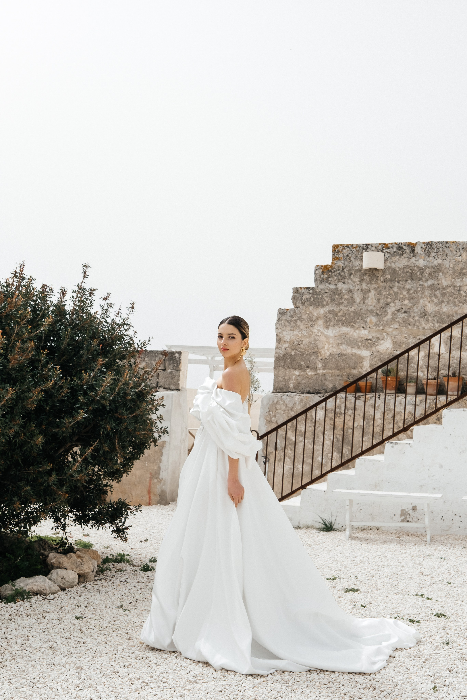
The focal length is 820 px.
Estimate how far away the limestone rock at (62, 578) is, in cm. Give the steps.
Edge pixels: (47, 578), (78, 579)
True size ≈ 21.6 cm
Size in pixels = √((78 - 47)² + (579 - 578)²) = 31 px
Depth = focal length × true size / size in pixels = 820 × 21.6 / 31 = 571.4 cm
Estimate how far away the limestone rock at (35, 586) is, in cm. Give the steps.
Edge pixels: (12, 582), (60, 589)
True size ≈ 32.5 cm
Size in pixels = √((60 - 12)² + (589 - 582)²) = 49 px
Depth = focal length × true size / size in pixels = 820 × 32.5 / 49 = 543.9 cm
